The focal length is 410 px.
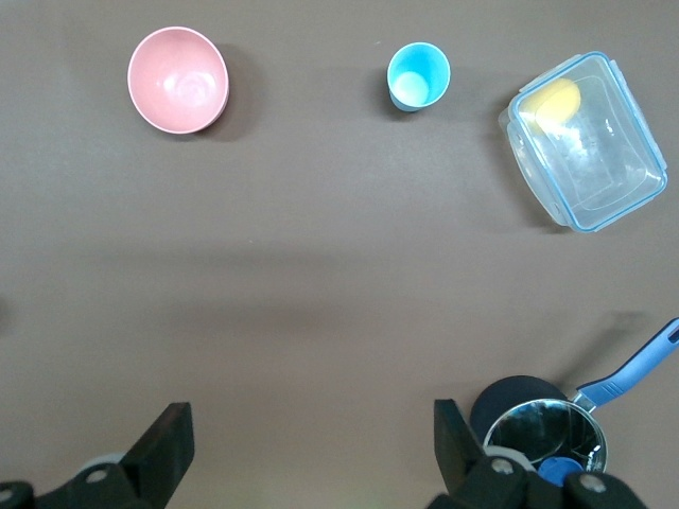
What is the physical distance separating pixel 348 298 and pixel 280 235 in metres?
0.139

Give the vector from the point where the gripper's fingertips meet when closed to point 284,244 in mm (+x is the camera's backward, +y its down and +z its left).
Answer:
(-453, -77, 75)

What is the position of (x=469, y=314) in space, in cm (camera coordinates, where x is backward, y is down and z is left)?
(-62.4, 8.9, -19.4)

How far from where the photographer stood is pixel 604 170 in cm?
53.6

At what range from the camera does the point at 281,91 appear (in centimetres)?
58.7

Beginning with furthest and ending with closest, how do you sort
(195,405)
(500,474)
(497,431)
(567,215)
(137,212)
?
(195,405) → (137,212) → (497,431) → (567,215) → (500,474)

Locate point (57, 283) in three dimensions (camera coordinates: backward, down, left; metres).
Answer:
(-0.636, 0.043, 0.445)

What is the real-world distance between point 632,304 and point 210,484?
72.7 centimetres

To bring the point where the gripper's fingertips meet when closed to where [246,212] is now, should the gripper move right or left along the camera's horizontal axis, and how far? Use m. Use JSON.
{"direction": "left", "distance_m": 0.131}

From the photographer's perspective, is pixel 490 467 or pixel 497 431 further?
pixel 497 431

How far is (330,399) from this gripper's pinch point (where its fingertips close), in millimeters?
513

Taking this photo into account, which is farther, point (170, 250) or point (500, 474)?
point (170, 250)

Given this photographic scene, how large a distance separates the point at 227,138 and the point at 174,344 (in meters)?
0.329

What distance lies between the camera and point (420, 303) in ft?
2.045

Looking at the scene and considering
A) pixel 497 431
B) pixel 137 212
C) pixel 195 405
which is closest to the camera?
pixel 497 431

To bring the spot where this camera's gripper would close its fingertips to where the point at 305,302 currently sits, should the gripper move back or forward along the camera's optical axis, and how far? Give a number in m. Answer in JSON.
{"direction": "forward", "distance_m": 0.464}

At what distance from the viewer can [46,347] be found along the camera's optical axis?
25.66 inches

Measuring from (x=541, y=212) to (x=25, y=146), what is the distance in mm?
773

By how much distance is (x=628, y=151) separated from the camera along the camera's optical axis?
52.6cm

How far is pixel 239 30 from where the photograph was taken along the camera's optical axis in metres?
0.577

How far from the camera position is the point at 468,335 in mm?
628

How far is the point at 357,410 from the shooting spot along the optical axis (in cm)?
65.1

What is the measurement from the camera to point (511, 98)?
580 mm

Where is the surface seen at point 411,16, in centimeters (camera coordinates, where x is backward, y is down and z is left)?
(-56.8, -33.5, -9.6)

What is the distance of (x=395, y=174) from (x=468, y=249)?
156 mm

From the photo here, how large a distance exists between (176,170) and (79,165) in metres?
0.149
